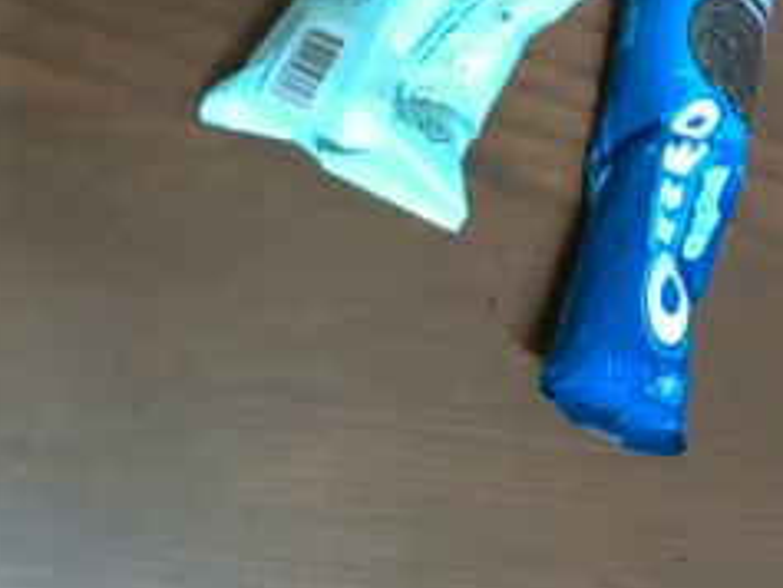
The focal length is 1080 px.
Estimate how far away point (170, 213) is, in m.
0.332
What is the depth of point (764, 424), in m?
0.376
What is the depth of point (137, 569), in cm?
32.9
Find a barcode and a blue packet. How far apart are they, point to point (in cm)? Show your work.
Barcode: at (308, 64), depth ≈ 31.0 cm
Blue packet: at (669, 153), depth ≈ 33.4 cm
Difference in the image plane ≈ 11.6 cm
Depth difference = 33.4 - 31.0 = 2.4 cm
Total distance = √(difference in the image plane² + depth difference²) = √(11.6² + 2.4²) = 11.8 cm
